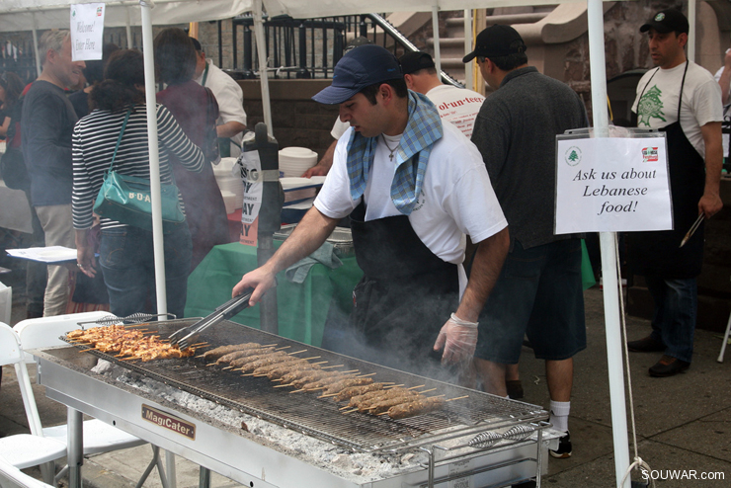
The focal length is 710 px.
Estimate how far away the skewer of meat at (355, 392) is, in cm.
253.5
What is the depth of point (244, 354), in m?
3.025
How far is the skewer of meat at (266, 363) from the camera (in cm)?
290.8
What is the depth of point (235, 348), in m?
3.094
